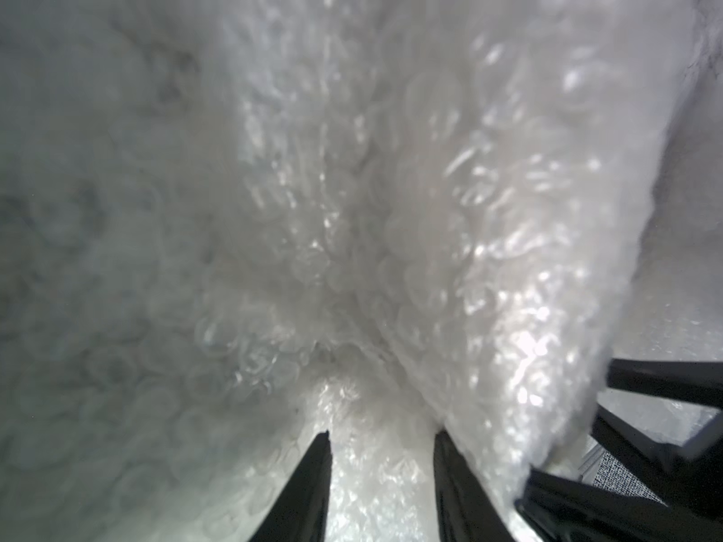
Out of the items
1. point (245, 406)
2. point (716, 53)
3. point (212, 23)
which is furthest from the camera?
point (716, 53)

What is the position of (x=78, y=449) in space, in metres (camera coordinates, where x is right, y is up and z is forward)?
(-0.060, -0.035, 0.066)

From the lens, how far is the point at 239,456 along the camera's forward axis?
0.089m

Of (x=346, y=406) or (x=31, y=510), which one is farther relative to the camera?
(x=346, y=406)

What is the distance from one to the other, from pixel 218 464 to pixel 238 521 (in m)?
0.024

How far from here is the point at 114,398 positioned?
0.067m

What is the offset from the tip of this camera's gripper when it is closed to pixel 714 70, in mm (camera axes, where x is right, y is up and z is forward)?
(309, 219, 162)

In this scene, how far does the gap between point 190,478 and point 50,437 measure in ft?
0.107

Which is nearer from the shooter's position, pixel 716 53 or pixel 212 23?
pixel 212 23

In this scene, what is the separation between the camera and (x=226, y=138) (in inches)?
2.61

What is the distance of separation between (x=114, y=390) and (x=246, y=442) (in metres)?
0.037

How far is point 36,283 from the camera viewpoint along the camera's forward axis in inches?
2.23

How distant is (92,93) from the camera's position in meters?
0.053

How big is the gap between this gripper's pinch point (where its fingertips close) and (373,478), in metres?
0.032

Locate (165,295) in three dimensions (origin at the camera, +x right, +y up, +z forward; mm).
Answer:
(-43, -5, 69)

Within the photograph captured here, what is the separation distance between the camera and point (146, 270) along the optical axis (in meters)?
0.066

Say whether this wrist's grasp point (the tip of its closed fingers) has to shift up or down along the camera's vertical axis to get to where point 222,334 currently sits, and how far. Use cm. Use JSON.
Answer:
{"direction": "up", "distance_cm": 3.7}

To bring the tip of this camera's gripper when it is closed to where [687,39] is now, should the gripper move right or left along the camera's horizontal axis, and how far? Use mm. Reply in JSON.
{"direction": "right", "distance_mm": 227}

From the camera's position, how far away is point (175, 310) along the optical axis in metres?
0.070

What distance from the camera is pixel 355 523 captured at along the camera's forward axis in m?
0.117

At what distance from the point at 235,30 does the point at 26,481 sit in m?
0.093

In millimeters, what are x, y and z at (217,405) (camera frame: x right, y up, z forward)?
(-38, -33, 81)

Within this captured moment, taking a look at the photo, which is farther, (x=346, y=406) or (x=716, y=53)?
(x=716, y=53)

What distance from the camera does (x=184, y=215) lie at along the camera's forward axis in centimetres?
6.7

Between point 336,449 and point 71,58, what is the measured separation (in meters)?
0.113

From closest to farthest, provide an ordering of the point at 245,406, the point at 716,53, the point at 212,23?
the point at 212,23 < the point at 245,406 < the point at 716,53
